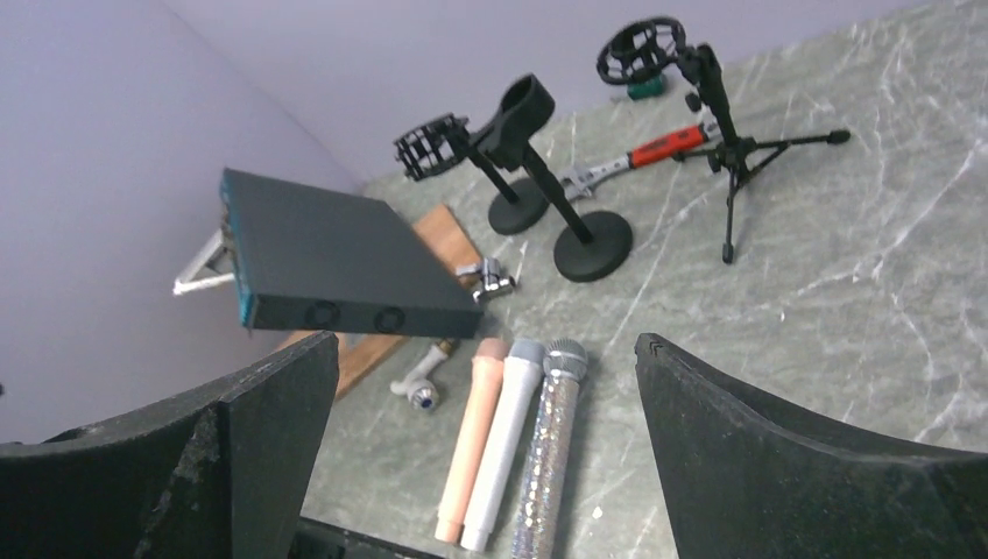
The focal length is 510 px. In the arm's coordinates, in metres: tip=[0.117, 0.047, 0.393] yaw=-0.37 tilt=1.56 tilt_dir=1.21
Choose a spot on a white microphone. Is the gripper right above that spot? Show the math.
White microphone: at (523, 363)
Where the gripper would land: (758, 557)
Error right in the image ≈ -0.186 m
Error up in the image ≈ 0.210 m
Image right, in the arm's axes = (cos(yaw), sin(yaw)) = (cos(-0.37), sin(-0.37)) = (0.932, -0.362)
Image up, in the arm's axes = (-sin(yaw), cos(yaw)) = (0.362, 0.932)
Move = error right · image right + error up · image up = -0.186 · (0.932, -0.362) + 0.210 · (0.362, 0.932) = (-0.097, 0.263) m
Goal = tip + move = (0.117, 0.047) + (-0.097, 0.263) = (0.020, 0.310) m
Length of the move = √((-0.097)² + 0.263²) = 0.280 m
Lined up (within 0.02 m)? 0.280 ≥ 0.02, so no
